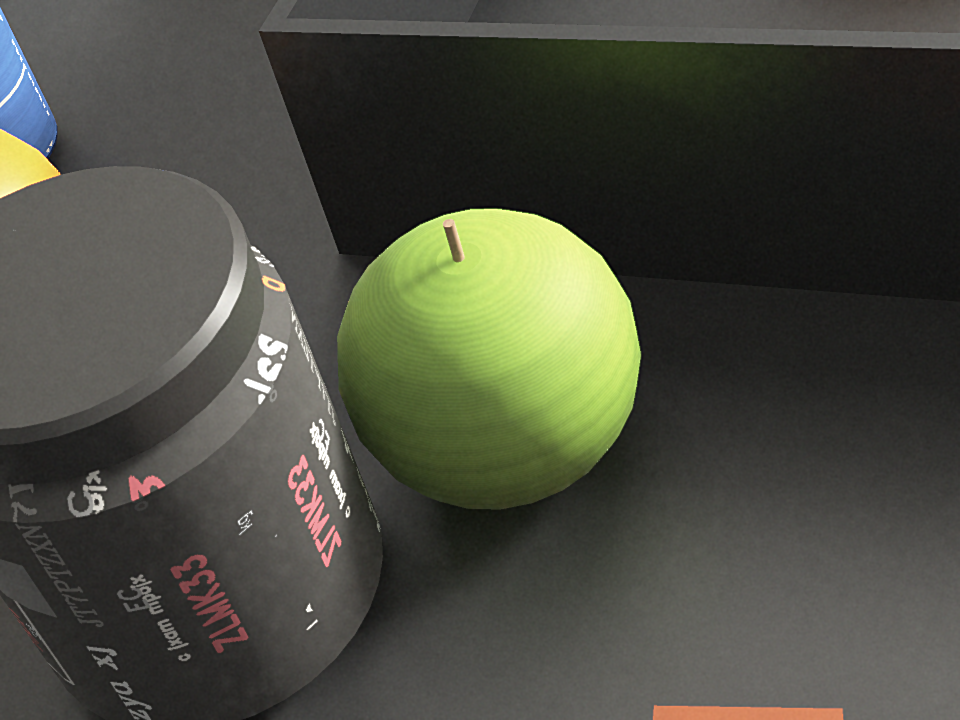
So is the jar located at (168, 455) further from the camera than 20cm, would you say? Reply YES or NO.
YES

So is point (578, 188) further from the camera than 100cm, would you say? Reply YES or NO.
NO

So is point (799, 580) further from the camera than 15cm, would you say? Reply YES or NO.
YES

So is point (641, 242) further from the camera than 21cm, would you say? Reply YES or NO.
YES

